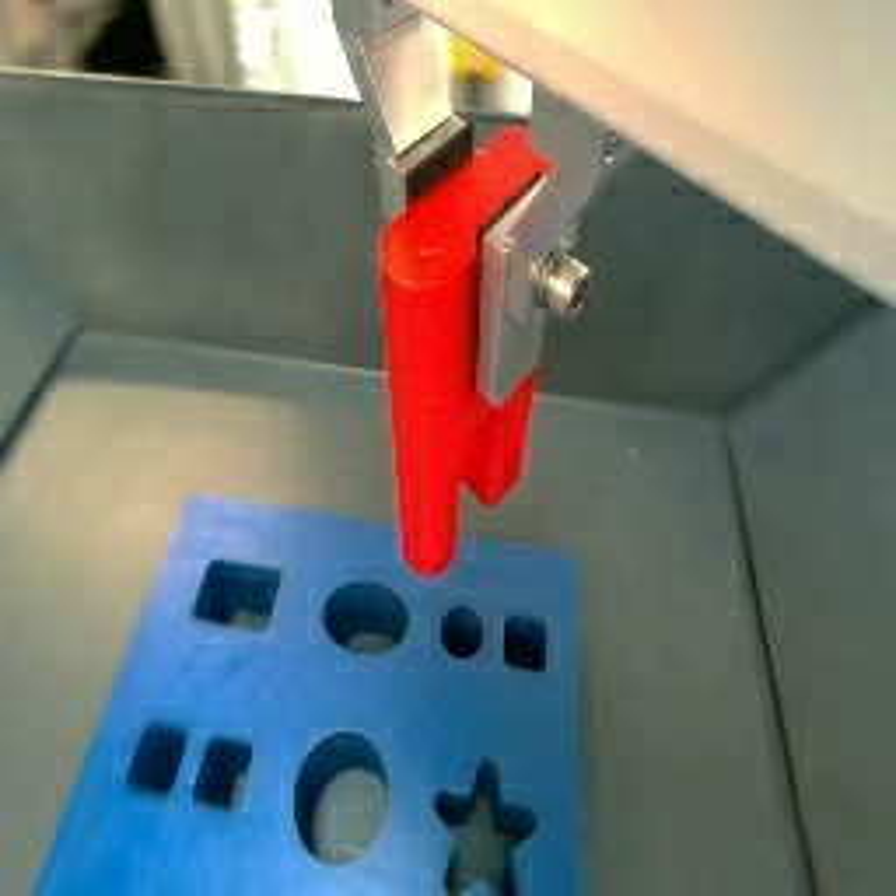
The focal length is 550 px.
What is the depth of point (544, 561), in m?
0.31
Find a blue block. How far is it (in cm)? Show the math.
Location: (274, 656)
Edge pixels: (113, 696), (575, 696)
Span in pixels = 575 - 113 = 462 px
True span ~ 22.9 cm
Distance from the camera = focal length * true span / span in pixels = 550 * 22.9 / 462 = 27.3 cm
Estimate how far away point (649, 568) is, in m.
0.36
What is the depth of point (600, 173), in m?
0.09
